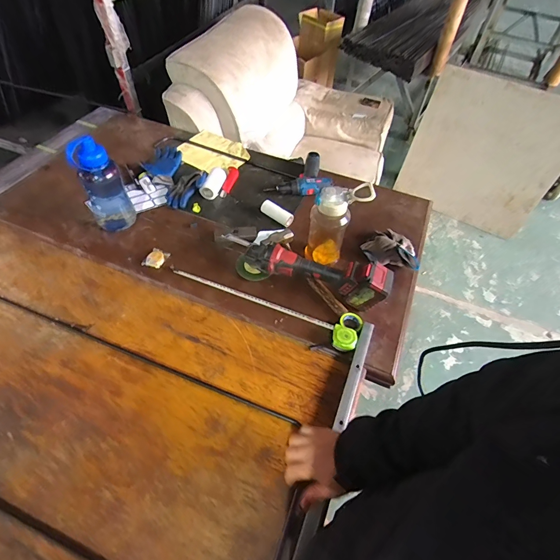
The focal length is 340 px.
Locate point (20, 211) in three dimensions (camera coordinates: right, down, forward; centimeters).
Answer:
(-79.4, -20.9, 104.8)

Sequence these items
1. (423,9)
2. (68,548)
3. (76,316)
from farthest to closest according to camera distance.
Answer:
(423,9) → (76,316) → (68,548)

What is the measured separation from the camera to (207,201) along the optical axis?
1150 millimetres

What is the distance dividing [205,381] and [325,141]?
189.1 cm

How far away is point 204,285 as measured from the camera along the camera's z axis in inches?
35.68

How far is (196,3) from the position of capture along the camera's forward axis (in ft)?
6.305

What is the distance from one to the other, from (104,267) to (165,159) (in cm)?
50.4

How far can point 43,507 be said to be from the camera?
0.608 metres

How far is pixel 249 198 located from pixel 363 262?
435mm

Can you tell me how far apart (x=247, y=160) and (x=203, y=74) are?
39.7 centimetres

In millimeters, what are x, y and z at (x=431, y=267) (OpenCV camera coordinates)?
(898, -72, 2030)

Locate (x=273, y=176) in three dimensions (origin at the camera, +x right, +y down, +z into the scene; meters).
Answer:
(-0.022, -0.354, 1.176)

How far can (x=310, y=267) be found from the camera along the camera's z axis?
855 millimetres

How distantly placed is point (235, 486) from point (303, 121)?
195.7 centimetres

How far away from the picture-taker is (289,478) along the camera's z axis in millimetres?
617

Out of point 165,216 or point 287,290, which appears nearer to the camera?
point 287,290

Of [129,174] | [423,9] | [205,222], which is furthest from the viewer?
[423,9]

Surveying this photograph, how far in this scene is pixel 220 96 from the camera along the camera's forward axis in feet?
4.509

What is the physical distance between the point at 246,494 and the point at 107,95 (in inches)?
67.58

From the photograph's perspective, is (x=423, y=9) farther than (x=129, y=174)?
Yes

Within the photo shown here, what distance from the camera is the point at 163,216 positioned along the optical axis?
1.060 metres

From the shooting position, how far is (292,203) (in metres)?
1.125

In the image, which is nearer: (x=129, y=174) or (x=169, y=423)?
(x=169, y=423)
